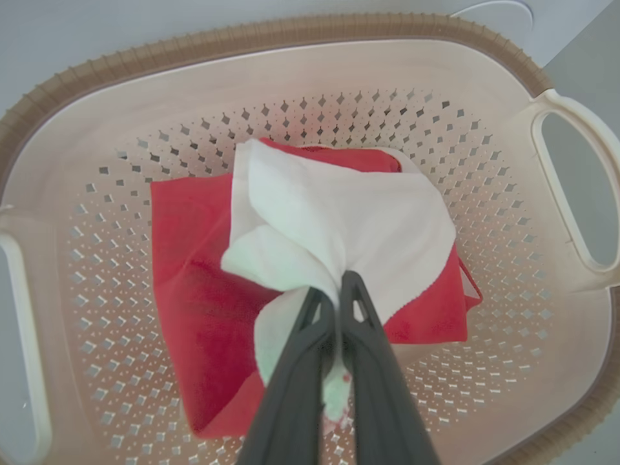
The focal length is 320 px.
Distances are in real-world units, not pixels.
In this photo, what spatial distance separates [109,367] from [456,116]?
0.878ft

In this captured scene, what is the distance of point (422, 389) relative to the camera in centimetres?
21.7

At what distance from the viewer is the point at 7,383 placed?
266mm

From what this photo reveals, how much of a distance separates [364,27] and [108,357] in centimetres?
22.7

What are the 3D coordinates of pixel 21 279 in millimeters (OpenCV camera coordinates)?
(-127, 21, 147)

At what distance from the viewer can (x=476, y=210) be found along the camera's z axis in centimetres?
24.6

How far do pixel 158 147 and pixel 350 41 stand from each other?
0.130 metres

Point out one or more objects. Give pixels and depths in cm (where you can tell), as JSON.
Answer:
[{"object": "basket", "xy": [258, 32], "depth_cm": 16.4}, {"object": "clothes", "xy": [193, 304]}]

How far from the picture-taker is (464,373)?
21.6cm

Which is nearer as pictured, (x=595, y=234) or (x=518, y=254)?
(x=518, y=254)

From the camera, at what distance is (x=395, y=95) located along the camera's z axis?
0.677 feet

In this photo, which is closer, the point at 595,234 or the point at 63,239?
the point at 63,239

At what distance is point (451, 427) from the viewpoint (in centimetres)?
17.6

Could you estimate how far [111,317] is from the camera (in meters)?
0.187

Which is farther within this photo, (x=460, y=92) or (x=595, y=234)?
(x=595, y=234)

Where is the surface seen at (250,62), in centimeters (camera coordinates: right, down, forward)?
(-3.2, -9.2, 17.6)

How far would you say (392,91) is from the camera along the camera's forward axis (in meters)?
0.203

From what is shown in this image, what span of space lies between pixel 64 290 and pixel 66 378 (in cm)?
4.3
